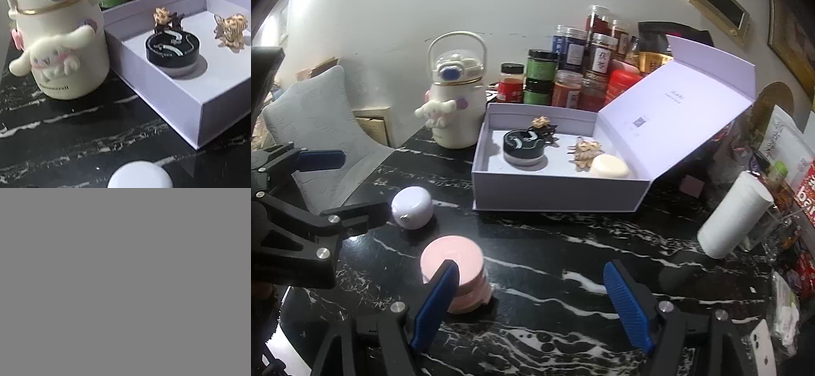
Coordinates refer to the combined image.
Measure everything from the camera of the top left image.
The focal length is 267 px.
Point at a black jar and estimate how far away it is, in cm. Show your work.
Pixel: (171, 47)
Edges: (146, 53), (198, 53)
Apparent span = 198 - 146 = 52 px
Real span ≈ 6.2 cm
Depth = focal length · real span / apparent span = 267 · 6.2 / 52 = 31.8 cm
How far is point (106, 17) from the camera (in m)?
0.357
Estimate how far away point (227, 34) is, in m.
0.351
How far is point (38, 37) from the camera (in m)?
0.238
